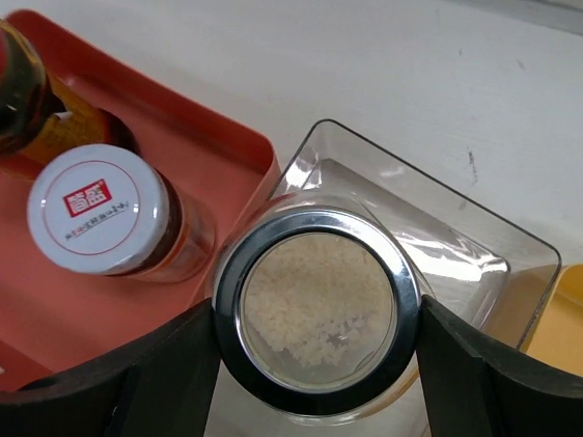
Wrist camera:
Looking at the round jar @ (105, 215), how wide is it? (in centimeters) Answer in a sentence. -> The estimated width of the round jar @ (105, 215) is 5.8 cm.
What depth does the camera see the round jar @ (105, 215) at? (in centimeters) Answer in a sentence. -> The estimated depth of the round jar @ (105, 215) from the camera is 18.5 cm.
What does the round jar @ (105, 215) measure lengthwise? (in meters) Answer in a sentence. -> The real-world length of the round jar @ (105, 215) comes to approximately 0.102 m.
